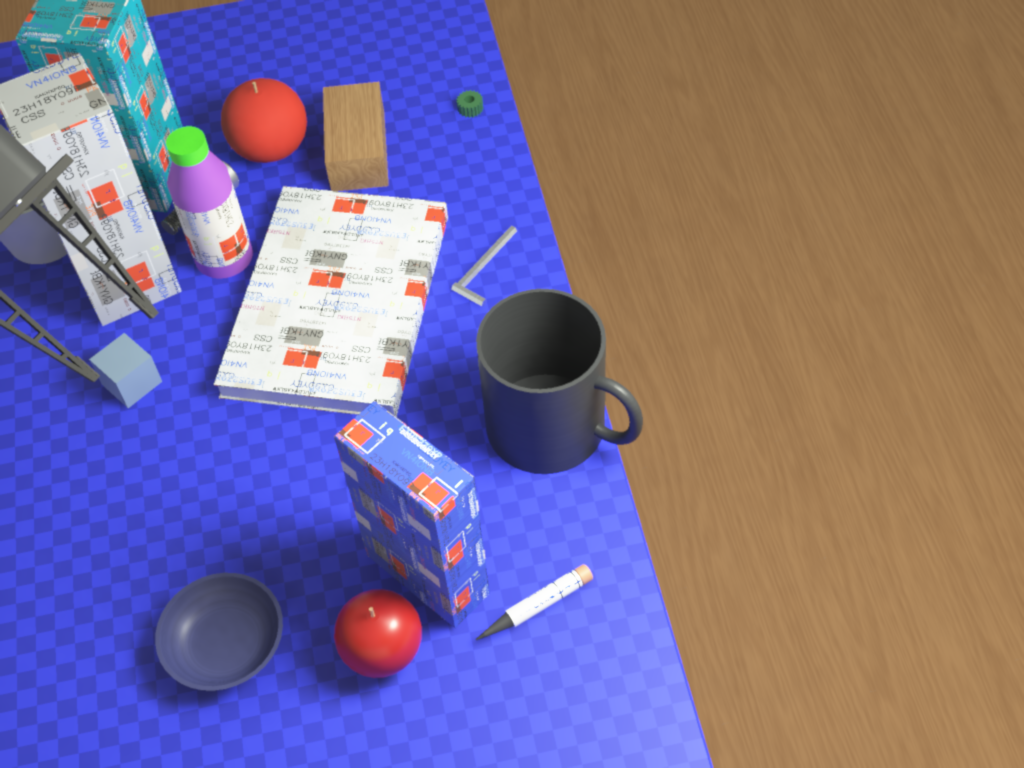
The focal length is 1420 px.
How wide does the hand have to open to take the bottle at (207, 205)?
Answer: 47 millimetres
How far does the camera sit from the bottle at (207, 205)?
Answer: 1122 millimetres
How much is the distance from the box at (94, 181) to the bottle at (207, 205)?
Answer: 97 millimetres
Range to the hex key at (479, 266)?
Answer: 1180 millimetres
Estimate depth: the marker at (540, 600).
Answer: 997 millimetres
